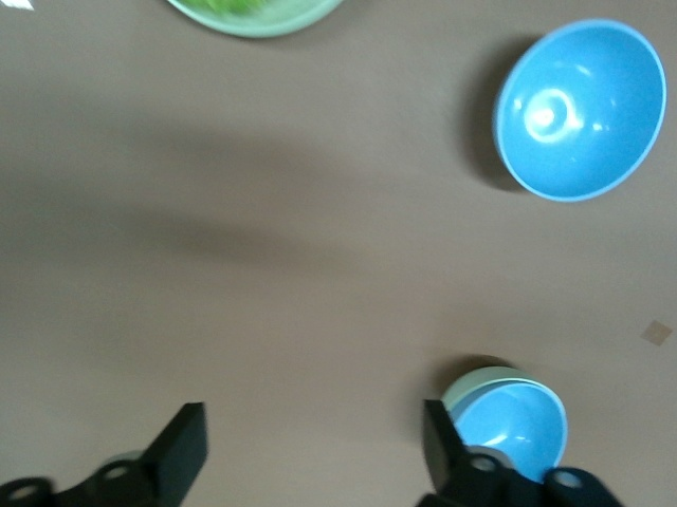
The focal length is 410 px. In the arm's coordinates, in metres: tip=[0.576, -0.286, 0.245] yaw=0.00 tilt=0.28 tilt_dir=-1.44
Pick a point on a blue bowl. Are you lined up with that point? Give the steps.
Blue bowl: pixel (517, 428)
Going straight down, the gripper lands at: (320, 231)
Error right in the image ≈ 0.214 m
Error up in the image ≈ -0.230 m
Image right, in the arm's axes = (cos(yaw), sin(yaw)) = (cos(0.00), sin(0.00)) = (1.000, 0.000)
Image up, in the arm's axes = (-sin(yaw), cos(yaw)) = (0.000, 1.000)
Move = error right · image right + error up · image up = 0.214 · (1.000, 0.000) + (-0.230) · (0.000, 1.000) = (0.214, -0.230) m
New position = tip + move = (0.576, -0.286) + (0.214, -0.230) = (0.790, -0.516) m
Distance to move = √(0.214² + (-0.230)²) = 0.314 m
Lined up (within 0.02 m)? 0.314 ≥ 0.02, so no
